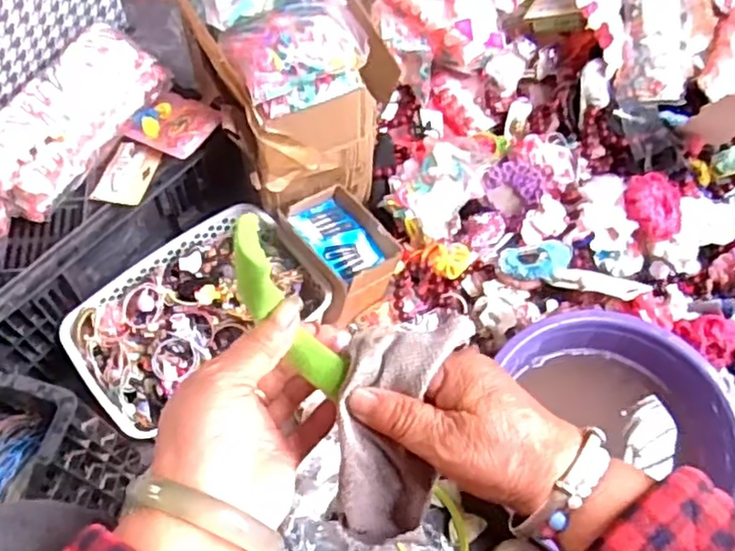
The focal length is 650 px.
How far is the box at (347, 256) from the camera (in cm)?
82.7
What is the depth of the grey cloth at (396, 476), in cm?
34.0
